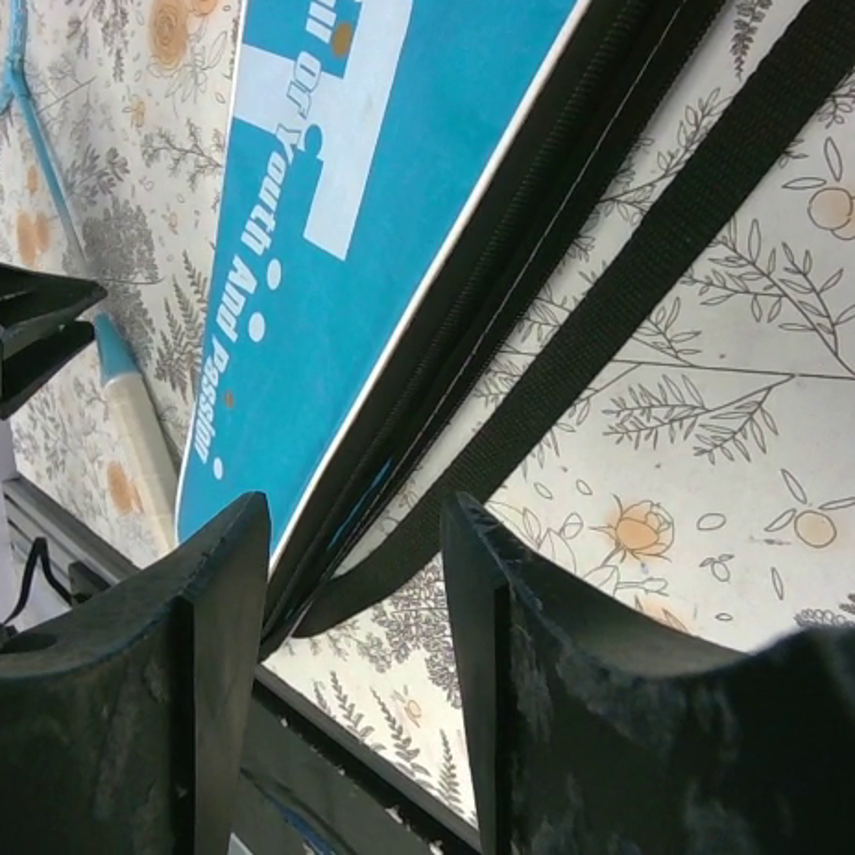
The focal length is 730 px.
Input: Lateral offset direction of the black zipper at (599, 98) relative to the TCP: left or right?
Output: Easy: right.
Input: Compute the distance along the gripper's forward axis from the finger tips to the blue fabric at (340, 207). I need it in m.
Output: Approximately 0.132 meters.
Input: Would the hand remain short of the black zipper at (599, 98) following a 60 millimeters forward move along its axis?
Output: yes
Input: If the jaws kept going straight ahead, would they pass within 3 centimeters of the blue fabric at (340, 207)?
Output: yes
